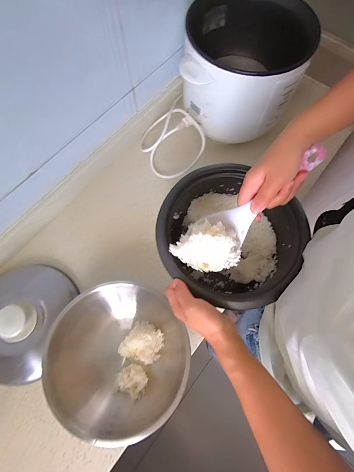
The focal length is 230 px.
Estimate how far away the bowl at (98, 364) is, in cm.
38.4
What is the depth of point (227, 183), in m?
0.359
